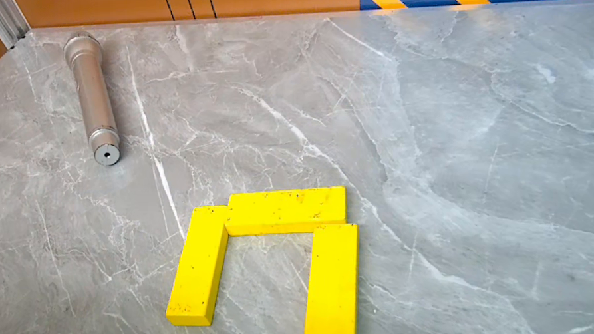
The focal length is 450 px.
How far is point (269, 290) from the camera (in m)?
0.313
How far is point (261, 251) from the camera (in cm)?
33.6
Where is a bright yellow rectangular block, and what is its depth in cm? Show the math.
Pixel: (334, 249)
Edge pixels: (308, 295), (356, 296)
Size in pixels = √((356 − 308)² + (296 − 295)²) = 48 px
Physical size ≈ 3.0 cm
Distance = focal length × physical size / size in pixels = 450 × 3.0 / 48 = 28.1 cm
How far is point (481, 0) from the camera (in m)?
0.479
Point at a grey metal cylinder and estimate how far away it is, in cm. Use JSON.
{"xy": [82, 49], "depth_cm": 55.6}
